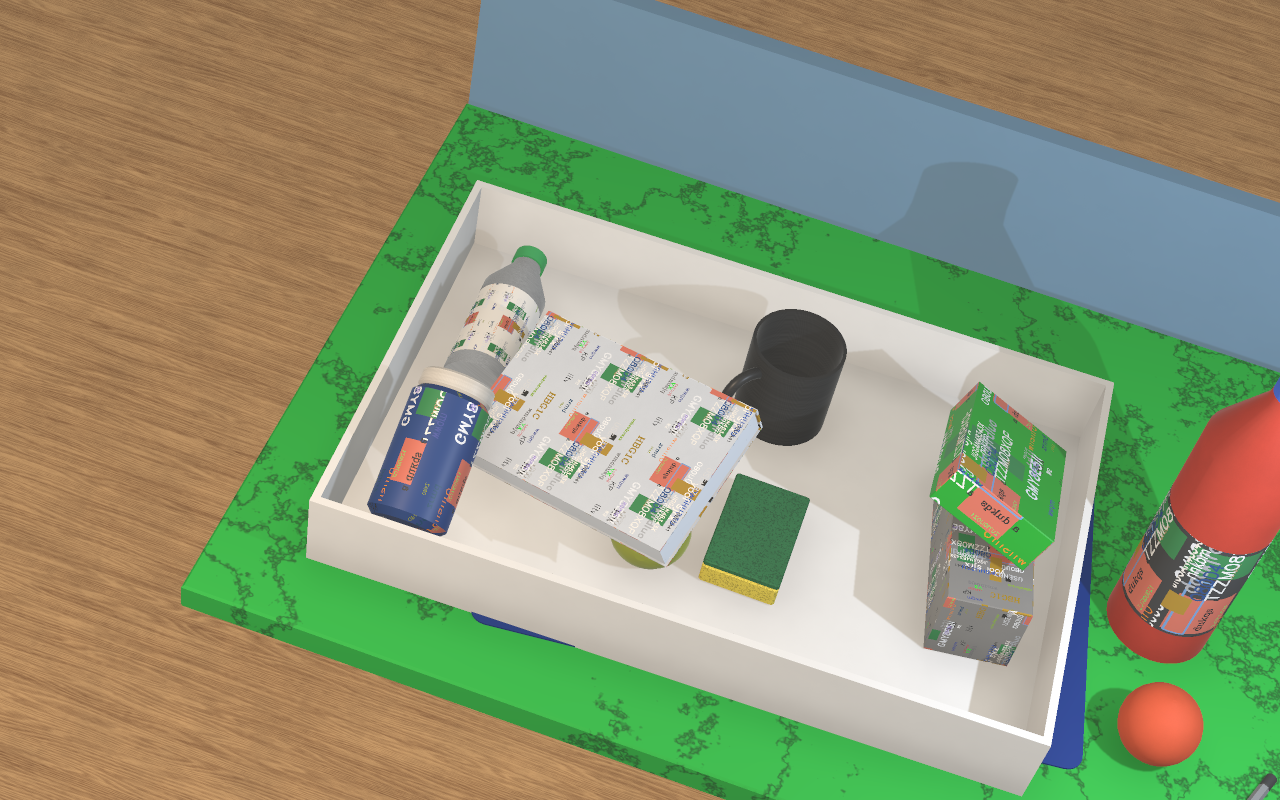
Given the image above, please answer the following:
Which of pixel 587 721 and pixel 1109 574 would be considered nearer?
pixel 587 721

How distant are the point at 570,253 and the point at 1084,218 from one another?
49.9 cm

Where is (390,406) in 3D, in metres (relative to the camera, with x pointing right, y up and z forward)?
(-0.215, -0.006, 1.759)

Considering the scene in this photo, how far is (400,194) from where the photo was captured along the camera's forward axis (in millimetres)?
3000

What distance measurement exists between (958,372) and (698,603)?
0.354 m

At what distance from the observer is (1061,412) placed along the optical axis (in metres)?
1.850

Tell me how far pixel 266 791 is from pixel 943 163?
1.051 m

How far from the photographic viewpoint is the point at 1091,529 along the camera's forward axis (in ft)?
5.894

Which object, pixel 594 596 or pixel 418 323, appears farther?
pixel 418 323

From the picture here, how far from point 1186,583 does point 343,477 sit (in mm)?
684

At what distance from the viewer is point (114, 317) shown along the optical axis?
9.054ft

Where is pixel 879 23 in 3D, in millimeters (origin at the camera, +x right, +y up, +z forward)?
(404, 636, 3449)

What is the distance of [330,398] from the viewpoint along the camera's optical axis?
1760 mm

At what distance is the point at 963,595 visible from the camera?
1.630m

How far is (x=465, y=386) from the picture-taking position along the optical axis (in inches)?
64.11

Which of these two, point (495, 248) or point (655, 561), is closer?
point (655, 561)

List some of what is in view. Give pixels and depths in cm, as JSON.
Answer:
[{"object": "jar", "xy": [432, 450], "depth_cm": 161.0}, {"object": "mug", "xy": [783, 393], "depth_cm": 175.2}]

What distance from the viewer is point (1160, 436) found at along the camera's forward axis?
1886mm
